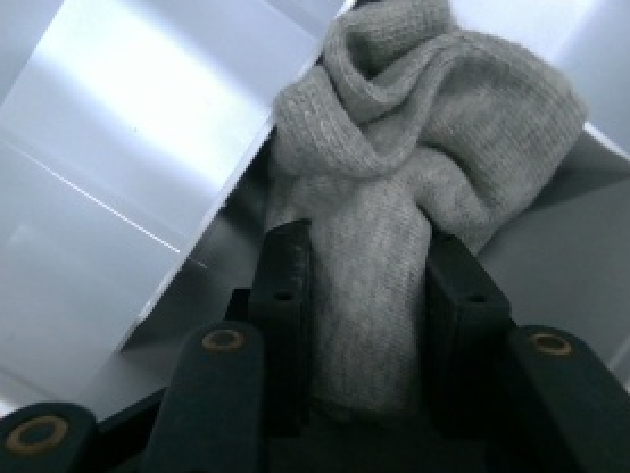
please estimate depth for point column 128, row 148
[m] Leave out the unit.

0.131

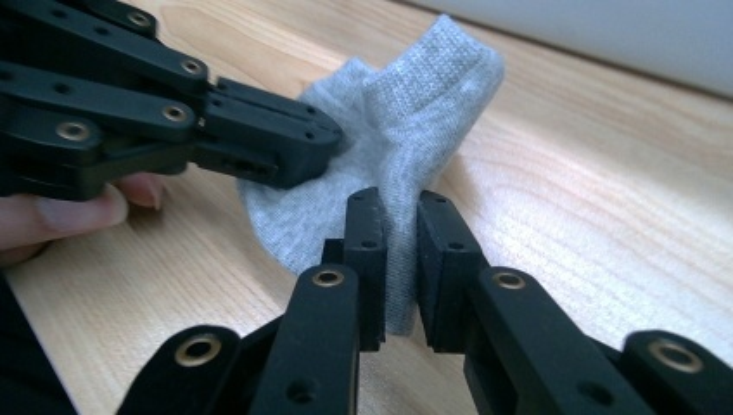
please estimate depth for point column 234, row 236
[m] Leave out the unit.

0.137

